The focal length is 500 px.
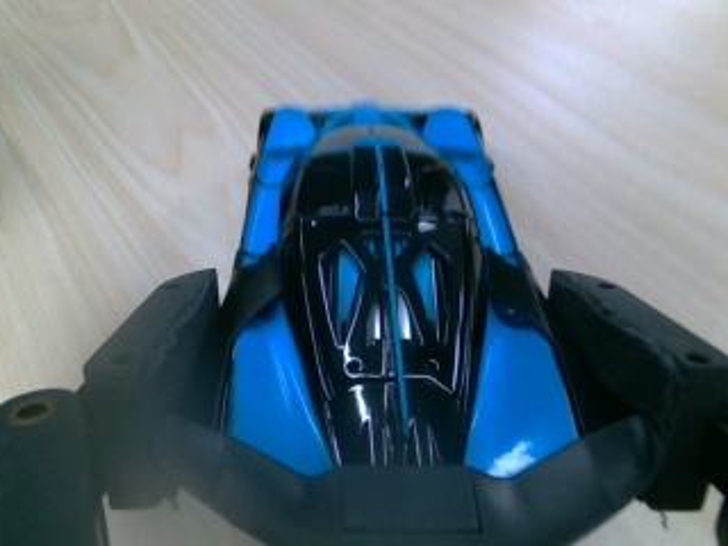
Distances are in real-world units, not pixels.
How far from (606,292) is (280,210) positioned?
61 millimetres

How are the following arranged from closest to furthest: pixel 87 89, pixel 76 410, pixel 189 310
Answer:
pixel 76 410
pixel 189 310
pixel 87 89

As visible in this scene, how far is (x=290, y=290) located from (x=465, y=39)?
0.174 m

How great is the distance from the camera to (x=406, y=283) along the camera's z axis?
85 millimetres

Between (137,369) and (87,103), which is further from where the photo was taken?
(87,103)

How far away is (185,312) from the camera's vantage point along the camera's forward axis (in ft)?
0.259

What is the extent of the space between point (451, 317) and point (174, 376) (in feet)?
0.146

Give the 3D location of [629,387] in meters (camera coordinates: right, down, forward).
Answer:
(0.039, 0.017, 0.074)

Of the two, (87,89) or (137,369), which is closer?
(137,369)

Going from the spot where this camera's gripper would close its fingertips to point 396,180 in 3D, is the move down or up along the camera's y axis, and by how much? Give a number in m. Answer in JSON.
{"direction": "up", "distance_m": 0.024}

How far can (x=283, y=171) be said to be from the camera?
11.0cm

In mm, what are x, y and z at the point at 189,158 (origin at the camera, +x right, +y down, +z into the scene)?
(-67, -44, 186)

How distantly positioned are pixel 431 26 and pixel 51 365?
0.201 m

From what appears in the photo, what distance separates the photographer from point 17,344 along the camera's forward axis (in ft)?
0.483

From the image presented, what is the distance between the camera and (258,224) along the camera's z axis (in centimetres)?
9.7

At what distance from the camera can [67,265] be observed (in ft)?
0.534

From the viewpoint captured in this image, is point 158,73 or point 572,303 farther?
point 158,73

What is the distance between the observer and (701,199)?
0.160 metres

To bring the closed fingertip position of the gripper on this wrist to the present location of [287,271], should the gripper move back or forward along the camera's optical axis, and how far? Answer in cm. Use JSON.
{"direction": "back", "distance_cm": 2.5}

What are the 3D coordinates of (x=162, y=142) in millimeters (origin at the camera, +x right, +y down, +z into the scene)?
(-80, -52, 192)

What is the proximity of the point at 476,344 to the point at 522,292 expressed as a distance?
15 mm

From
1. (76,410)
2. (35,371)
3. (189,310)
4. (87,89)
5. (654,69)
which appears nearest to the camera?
(76,410)

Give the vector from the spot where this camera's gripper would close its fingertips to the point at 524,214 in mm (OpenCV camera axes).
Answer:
(48, -25, 49)

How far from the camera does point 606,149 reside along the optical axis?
174 mm

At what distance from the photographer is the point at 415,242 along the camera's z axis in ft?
0.292

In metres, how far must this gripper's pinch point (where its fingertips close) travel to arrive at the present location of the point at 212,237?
0.077

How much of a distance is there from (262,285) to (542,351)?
48 mm
